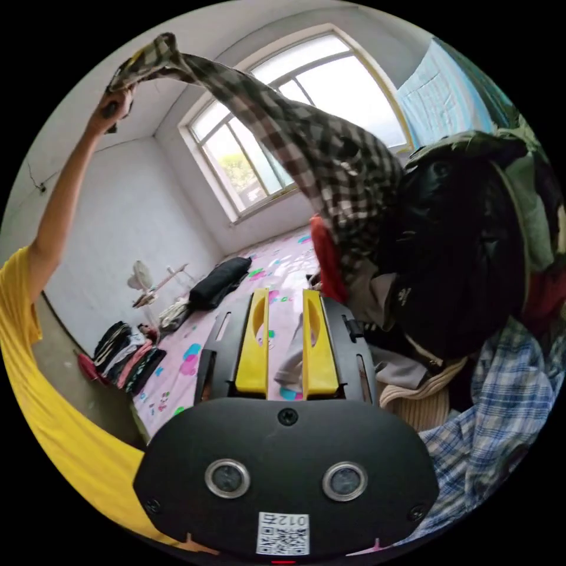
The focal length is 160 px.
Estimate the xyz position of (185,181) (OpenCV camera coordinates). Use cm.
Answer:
(-149.9, -162.6, 195.8)

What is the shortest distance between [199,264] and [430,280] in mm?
2432

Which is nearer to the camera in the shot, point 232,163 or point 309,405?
point 309,405

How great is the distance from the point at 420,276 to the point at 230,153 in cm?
244.1

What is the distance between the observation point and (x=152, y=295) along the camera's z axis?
1.04 metres

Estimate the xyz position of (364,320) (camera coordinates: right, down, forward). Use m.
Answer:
(0.193, 0.077, 0.359)

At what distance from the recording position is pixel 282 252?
129.4 cm

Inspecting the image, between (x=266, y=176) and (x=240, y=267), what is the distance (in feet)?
4.06

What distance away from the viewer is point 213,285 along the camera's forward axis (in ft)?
3.53

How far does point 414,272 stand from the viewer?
0.22m

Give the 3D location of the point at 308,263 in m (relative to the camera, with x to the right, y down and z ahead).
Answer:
(0.143, -0.138, 0.915)

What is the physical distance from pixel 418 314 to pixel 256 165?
2.14 metres

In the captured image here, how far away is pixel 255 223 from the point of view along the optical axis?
192.1 cm

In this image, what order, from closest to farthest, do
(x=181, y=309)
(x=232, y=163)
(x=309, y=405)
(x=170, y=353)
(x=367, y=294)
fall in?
(x=309, y=405) < (x=367, y=294) < (x=170, y=353) < (x=181, y=309) < (x=232, y=163)

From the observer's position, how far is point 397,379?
19.5 cm

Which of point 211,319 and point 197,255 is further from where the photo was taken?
point 197,255

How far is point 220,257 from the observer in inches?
94.19

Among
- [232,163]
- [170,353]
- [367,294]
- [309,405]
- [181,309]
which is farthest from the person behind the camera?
[232,163]

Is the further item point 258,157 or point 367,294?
point 258,157

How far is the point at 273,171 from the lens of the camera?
1582 millimetres

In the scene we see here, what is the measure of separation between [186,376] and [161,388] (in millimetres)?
178

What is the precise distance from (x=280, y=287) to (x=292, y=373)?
50.9 cm

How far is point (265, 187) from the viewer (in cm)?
175.7
